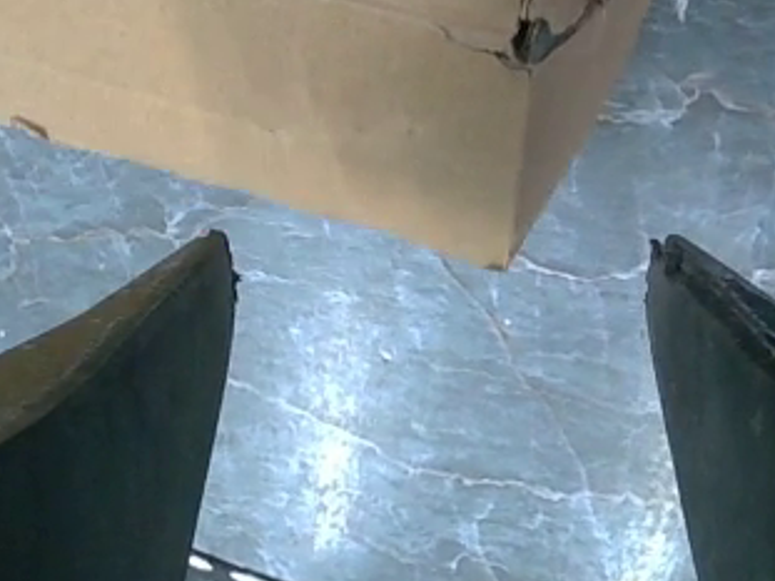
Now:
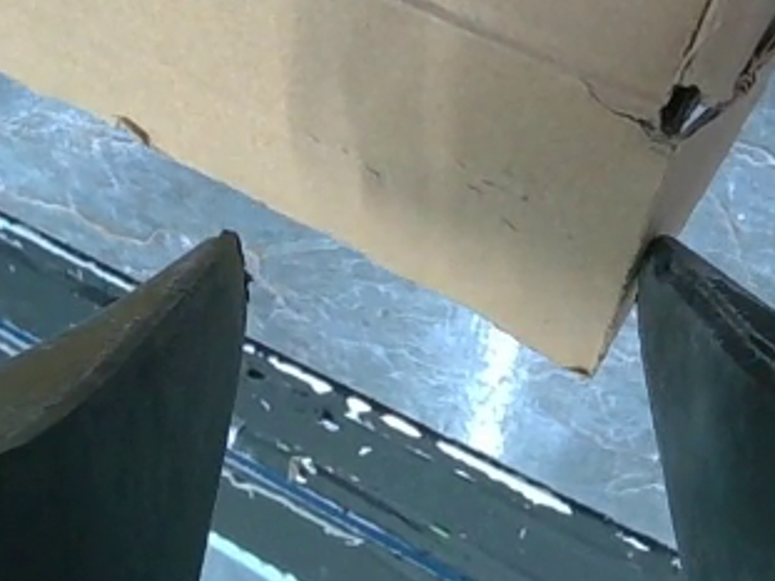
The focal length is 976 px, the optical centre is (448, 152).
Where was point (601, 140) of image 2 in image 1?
moved
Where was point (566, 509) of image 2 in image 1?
out of view
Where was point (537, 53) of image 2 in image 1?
moved
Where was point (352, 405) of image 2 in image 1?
hidden
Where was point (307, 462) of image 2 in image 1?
out of view
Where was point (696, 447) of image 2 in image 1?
on the gripper
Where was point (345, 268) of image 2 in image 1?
hidden
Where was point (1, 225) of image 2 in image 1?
out of view
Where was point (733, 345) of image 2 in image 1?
on the gripper
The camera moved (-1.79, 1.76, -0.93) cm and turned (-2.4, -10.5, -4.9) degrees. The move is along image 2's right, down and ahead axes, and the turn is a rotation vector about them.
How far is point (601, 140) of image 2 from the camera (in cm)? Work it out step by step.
Same point in image 1: it moved, so can't triangulate
Depth ≈ 13.4 cm
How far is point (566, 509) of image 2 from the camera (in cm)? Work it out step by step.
Same point in image 1: out of view, so can't triangulate
Depth ≈ 30.6 cm
